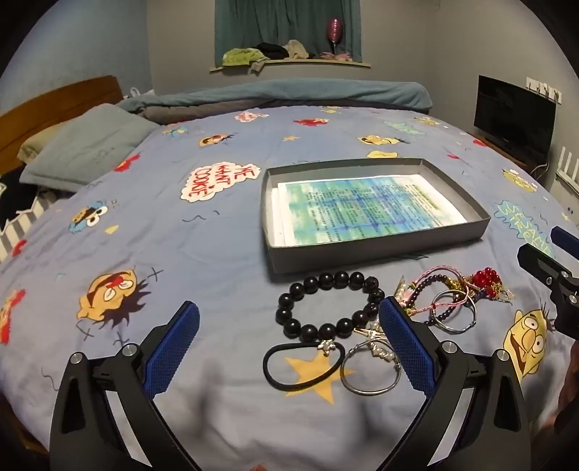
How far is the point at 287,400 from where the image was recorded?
0.131 meters

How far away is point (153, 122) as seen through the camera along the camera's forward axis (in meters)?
0.911

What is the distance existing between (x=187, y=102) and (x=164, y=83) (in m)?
1.356

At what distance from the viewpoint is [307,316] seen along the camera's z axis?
7.35 inches

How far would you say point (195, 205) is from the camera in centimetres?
33.8

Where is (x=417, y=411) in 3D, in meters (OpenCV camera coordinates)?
(0.096, 0.129, 0.108)

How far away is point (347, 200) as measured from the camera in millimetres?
316

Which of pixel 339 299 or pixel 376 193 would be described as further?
pixel 376 193

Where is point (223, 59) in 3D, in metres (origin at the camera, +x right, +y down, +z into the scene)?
(-0.648, -1.749, 1.582)

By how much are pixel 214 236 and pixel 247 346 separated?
0.160 metres

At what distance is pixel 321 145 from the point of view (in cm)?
50.8

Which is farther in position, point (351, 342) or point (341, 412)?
point (351, 342)

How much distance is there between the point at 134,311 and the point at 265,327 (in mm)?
148

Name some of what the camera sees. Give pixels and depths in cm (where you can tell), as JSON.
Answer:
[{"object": "silver bangle", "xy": [372, 370]}, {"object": "shallow grey box", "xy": [379, 249], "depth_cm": 21.3}, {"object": "grey pillow", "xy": [87, 149]}, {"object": "black hair tie", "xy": [304, 366]}, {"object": "rolled blue duvet", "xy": [275, 93], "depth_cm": 97.1}, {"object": "black bead bracelet", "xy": [327, 305]}]

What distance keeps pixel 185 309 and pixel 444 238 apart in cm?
26.2

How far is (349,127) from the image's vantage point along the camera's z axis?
0.652 meters

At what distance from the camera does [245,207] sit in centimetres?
32.5

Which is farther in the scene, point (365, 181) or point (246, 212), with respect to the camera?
point (365, 181)
